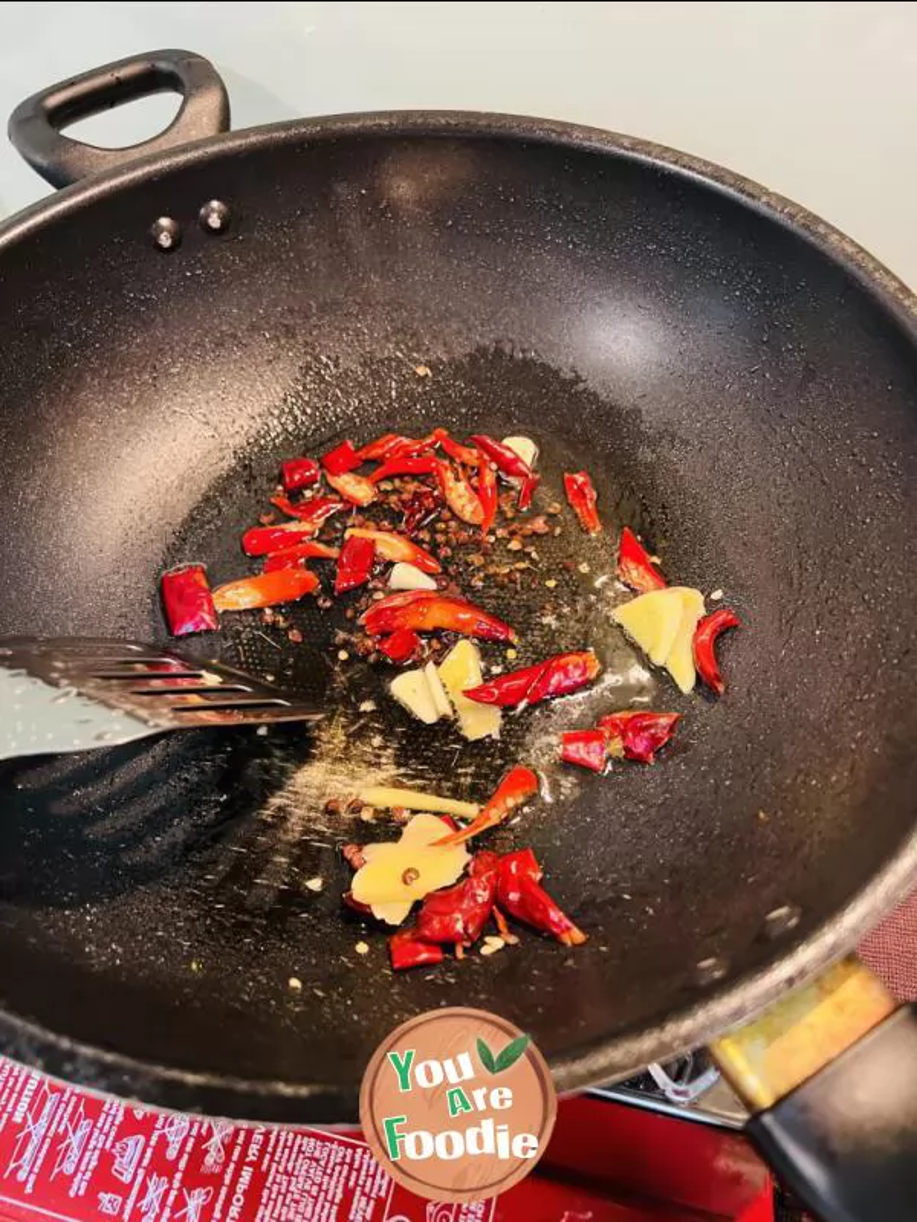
Q1. Tell me the distance from the viewpoint to the black wok handle seen at (112, 93). Tell me briefly.
A1. 50.1 cm or so.

Q2. Tell me the distance from the viewpoint to pixel (572, 671). Tell me briefly.
A2. 46.8 cm or so.

Q3. Tell me the distance from the viewpoint to the dried red chili pepper seen at (433, 616). Tell me briefly.
A3. 47.9 cm or so.

Q4. Tell me the distance from the viewpoint to pixel (327, 515). Tell me briefly.
A4. 51.0 cm or so.

Q5. Tell me the distance from the viewpoint to pixel (200, 194). Tell me briefly.
A5. 50.0 cm or so.

